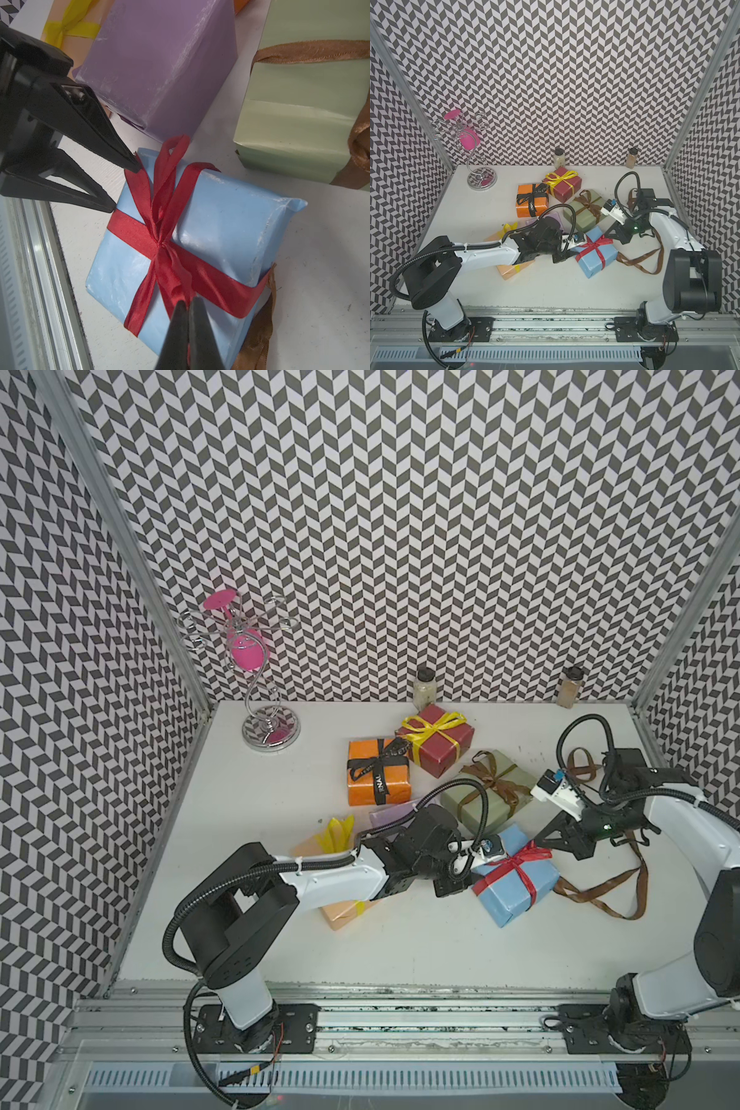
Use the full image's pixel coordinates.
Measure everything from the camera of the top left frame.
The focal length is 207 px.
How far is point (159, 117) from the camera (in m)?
0.194
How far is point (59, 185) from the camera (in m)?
0.165
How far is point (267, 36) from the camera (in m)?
0.175
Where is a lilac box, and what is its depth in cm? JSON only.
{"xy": [163, 64], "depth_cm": 19.1}
